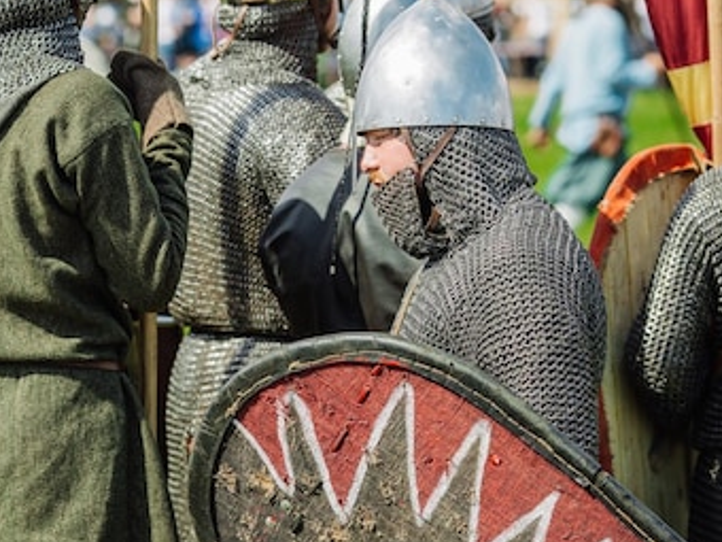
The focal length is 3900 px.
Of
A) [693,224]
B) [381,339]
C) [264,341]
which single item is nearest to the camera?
[381,339]

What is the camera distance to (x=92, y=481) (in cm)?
760

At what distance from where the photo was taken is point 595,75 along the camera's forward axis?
20722 millimetres

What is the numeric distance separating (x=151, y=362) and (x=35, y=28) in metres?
1.02

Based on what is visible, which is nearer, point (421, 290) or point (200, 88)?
point (421, 290)

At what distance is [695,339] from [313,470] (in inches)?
52.2

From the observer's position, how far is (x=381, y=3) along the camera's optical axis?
34.2ft

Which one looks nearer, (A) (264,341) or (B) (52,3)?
(B) (52,3)

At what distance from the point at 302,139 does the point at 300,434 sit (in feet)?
9.99

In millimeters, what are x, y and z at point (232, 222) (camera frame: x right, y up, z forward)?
(-324, 123, 9844)

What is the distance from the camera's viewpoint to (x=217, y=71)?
33.8ft

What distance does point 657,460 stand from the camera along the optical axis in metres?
8.35

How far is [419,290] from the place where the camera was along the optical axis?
7228 millimetres

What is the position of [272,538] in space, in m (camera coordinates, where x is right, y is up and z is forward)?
(-0.16, -0.47, 6.90)

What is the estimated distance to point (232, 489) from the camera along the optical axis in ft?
22.8

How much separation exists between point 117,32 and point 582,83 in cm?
2431

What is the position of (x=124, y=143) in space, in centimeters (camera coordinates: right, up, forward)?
(-45, 24, 748)

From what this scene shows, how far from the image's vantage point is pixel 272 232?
30.3ft

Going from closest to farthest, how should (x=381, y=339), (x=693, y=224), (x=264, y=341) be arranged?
(x=381, y=339) < (x=693, y=224) < (x=264, y=341)

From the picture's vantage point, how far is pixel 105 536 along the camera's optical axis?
7611 millimetres

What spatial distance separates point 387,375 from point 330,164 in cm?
281

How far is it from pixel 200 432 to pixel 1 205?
0.83 metres

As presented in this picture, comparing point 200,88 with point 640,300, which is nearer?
point 640,300
